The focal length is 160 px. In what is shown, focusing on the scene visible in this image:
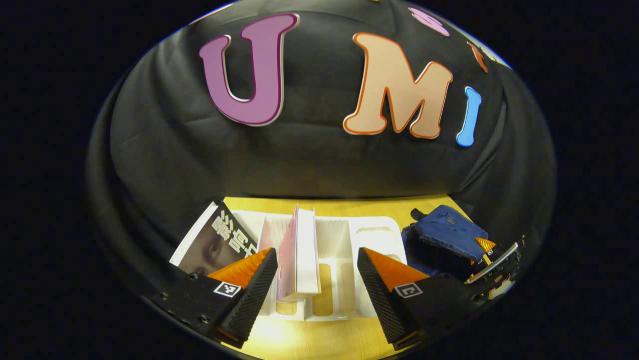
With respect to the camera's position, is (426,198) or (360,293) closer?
(360,293)

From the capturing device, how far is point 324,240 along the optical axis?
1.137ft

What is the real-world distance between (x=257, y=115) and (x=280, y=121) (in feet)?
0.197

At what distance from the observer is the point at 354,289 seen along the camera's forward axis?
0.656ft

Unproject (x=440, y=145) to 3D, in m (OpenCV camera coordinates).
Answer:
(0.410, -0.148, 0.416)

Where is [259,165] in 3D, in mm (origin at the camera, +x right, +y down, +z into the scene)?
(-174, -61, 440)

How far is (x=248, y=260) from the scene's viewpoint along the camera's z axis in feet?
0.341

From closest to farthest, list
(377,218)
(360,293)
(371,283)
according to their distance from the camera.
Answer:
(371,283) < (360,293) < (377,218)

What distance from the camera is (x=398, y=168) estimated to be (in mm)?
477

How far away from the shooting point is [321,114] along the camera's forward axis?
339mm

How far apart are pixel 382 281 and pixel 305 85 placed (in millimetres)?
378

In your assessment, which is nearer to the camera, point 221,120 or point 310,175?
point 221,120

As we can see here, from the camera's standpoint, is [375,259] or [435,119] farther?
[435,119]

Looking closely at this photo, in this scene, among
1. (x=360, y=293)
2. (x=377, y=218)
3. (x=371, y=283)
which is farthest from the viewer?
(x=377, y=218)

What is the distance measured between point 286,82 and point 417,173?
1.730 ft

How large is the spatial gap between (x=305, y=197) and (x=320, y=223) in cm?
28.3

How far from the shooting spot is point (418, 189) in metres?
0.581

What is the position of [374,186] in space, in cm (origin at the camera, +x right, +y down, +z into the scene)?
(19.4, 1.2, 53.9)

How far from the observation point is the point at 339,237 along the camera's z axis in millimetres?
340

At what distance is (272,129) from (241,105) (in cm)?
10.7

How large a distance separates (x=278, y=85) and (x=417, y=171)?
530 mm

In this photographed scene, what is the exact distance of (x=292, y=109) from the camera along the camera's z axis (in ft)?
1.065

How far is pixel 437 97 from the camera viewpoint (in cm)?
28.8
